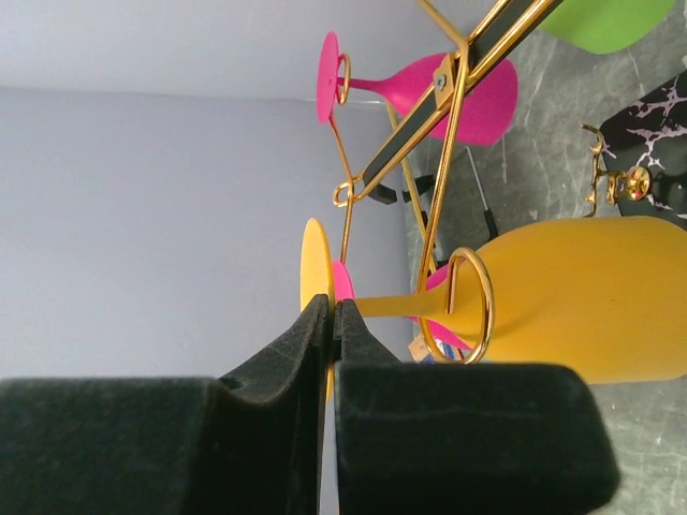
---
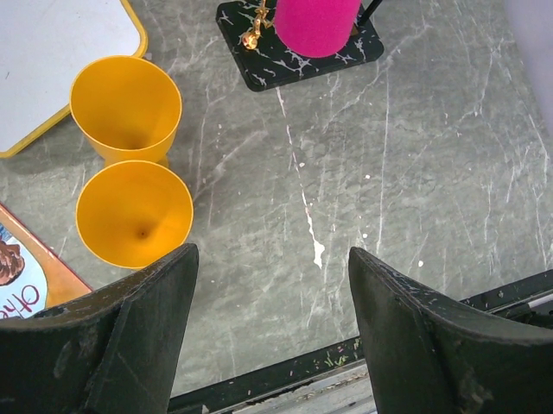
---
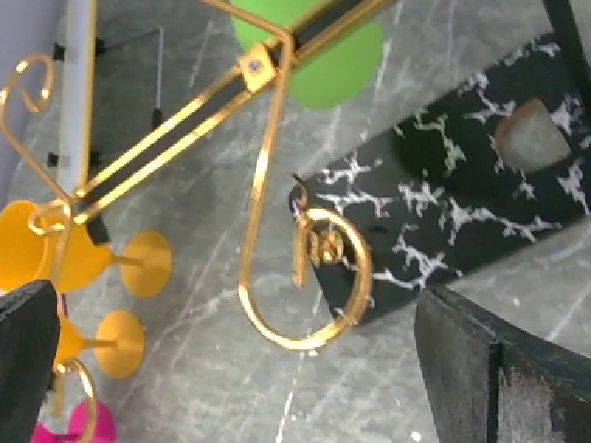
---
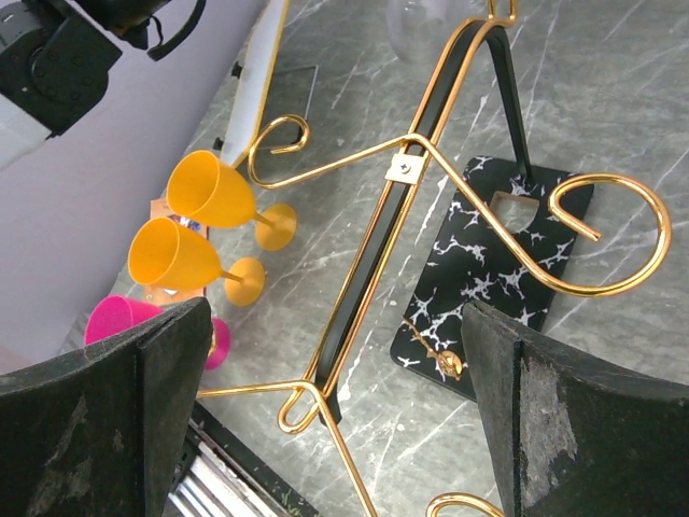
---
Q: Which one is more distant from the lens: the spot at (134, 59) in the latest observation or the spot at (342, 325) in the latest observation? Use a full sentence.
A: Between the spot at (134, 59) in the latest observation and the spot at (342, 325) in the latest observation, the one lying at greater depth is the spot at (134, 59) in the latest observation.
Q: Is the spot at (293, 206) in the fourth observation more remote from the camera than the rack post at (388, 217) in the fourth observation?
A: Yes.
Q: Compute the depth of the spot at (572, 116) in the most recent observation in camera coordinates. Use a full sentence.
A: The spot at (572, 116) in the most recent observation has a depth from the camera of 19.1 inches.
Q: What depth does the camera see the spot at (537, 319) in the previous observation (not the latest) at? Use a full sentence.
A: The spot at (537, 319) in the previous observation (not the latest) appears at a camera distance of 18.0 inches.
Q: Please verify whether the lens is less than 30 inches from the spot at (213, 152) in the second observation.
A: Yes.
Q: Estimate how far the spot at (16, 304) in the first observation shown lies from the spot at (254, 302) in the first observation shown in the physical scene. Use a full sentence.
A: Taking depth into account, the spot at (254, 302) in the first observation shown and the spot at (16, 304) in the first observation shown are 13.8 inches apart.
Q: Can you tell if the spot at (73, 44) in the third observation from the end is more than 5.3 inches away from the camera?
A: Yes.
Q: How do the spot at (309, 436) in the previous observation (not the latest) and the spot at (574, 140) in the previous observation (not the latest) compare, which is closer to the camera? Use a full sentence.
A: Comparing the spot at (309, 436) in the previous observation (not the latest) with the spot at (574, 140) in the previous observation (not the latest), the nearer to the camera is the spot at (574, 140) in the previous observation (not the latest).
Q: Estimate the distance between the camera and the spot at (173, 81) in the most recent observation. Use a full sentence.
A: By my estimate, the spot at (173, 81) in the most recent observation is 30.1 inches from the camera.
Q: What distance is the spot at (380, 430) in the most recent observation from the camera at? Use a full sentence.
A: The distance from the camera to the spot at (380, 430) in the most recent observation is 18.9 inches.
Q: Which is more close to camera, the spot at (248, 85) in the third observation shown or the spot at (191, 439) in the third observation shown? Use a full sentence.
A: Of the spot at (248, 85) in the third observation shown and the spot at (191, 439) in the third observation shown, the shallower in depth is the spot at (248, 85) in the third observation shown.
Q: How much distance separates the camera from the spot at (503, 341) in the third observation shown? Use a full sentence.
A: Measured from the camera, the spot at (503, 341) in the third observation shown is 4.1 inches away.
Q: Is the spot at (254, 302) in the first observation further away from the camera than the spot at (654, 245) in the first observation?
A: Yes.
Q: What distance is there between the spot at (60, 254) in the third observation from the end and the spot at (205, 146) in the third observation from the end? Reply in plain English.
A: Straight-line distance, the spot at (60, 254) in the third observation from the end to the spot at (205, 146) in the third observation from the end: 8.4 inches.
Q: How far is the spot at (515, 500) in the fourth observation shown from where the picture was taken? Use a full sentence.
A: The spot at (515, 500) in the fourth observation shown appears at a camera distance of 4.1 inches.
